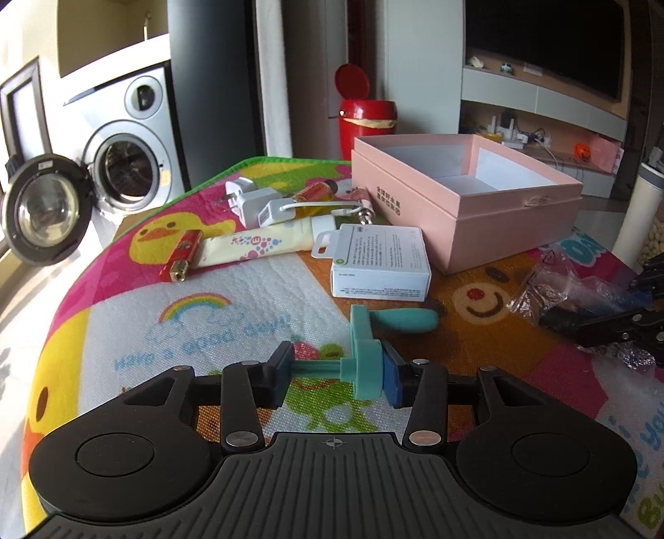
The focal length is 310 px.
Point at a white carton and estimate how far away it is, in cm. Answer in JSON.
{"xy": [380, 261], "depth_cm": 21.5}
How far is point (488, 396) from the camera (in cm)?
7.4
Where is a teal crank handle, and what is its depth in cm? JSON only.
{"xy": [365, 353], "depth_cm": 12.5}
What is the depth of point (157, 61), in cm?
88.3
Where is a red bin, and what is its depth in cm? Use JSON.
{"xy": [365, 120], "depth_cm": 114.3}
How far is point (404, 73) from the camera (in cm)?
138.9
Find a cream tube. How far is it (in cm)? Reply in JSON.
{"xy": [257, 245], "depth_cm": 25.5}
